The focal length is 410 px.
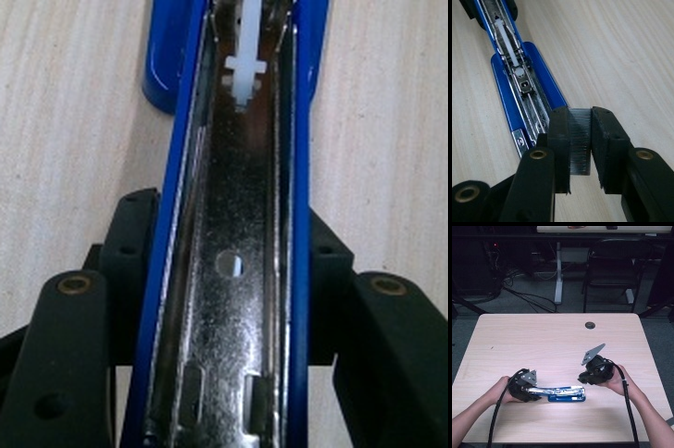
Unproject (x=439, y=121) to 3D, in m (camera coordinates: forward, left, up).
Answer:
(0.131, -0.065, 0.031)

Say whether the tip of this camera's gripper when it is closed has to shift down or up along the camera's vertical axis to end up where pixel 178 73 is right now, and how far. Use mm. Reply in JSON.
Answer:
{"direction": "up", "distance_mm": 43}

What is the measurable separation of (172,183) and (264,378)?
0.118 ft

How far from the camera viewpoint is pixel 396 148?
12.7 centimetres

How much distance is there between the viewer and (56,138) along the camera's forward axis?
0.114m

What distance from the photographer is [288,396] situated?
6.2 centimetres

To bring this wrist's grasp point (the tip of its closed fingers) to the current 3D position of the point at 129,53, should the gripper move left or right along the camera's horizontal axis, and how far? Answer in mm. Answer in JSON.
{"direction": "left", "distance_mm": 27}

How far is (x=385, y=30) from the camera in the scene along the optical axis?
13.5cm

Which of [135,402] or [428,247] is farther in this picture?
[428,247]

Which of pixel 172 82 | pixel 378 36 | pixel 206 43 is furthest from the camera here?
pixel 378 36

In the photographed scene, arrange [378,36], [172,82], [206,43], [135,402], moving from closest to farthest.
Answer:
1. [135,402]
2. [206,43]
3. [172,82]
4. [378,36]

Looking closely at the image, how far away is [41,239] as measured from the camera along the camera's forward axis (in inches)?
4.24

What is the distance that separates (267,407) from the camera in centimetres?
6.1

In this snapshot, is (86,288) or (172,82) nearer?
(86,288)

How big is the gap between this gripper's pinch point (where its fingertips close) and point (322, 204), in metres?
0.032

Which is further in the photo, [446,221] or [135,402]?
[446,221]

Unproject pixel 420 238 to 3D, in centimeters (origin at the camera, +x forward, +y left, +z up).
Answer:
(12.3, -5.6, -0.4)

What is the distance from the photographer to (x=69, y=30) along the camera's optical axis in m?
0.121

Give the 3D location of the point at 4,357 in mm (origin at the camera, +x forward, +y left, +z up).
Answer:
(63, 36, -22)

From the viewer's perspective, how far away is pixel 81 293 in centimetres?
6.6

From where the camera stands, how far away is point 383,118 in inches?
5.06

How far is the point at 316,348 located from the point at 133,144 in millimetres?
74

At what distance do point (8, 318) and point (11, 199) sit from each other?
0.108ft

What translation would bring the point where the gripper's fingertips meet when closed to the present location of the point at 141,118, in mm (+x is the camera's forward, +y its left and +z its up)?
(6, 23, 33)

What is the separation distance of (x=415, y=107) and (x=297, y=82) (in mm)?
65

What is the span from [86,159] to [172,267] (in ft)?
0.196
